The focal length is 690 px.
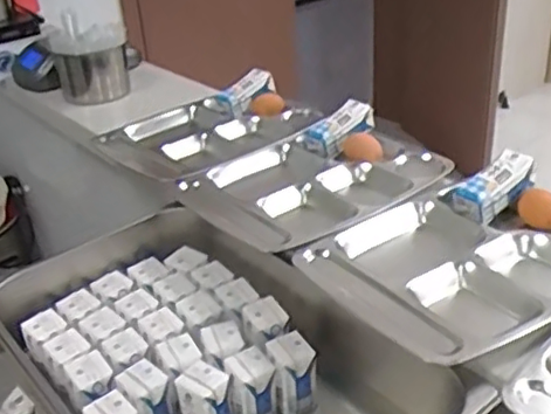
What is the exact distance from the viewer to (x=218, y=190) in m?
0.96

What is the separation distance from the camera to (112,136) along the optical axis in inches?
42.18

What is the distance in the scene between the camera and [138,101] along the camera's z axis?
1.25 metres

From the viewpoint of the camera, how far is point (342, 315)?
0.80 meters

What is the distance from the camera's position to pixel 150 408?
711 mm

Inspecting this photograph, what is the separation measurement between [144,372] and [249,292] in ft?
0.55

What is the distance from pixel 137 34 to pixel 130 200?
63.2 cm

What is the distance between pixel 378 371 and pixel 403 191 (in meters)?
0.23

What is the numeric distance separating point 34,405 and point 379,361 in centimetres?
39.7

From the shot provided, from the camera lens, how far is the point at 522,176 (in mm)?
835

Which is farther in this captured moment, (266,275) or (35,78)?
(35,78)

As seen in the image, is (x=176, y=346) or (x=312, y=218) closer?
(x=176, y=346)

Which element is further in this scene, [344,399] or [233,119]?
[233,119]

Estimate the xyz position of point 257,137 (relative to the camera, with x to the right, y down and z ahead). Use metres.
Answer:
(-0.028, -0.110, 1.095)

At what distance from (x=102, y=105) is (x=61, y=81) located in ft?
0.28

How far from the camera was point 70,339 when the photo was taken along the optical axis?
0.78 m

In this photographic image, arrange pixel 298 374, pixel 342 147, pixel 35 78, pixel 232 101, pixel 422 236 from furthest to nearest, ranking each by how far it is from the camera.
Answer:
pixel 35 78 → pixel 232 101 → pixel 342 147 → pixel 422 236 → pixel 298 374

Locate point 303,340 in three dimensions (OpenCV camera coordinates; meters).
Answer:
(0.031, 0.147, 0.756)

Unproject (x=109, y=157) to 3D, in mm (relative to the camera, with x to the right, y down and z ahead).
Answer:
(-258, -77, 1068)

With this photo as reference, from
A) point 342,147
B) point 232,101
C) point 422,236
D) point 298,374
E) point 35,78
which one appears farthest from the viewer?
point 35,78

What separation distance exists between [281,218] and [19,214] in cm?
87.9

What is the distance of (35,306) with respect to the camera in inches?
32.81

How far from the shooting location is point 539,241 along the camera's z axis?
763mm
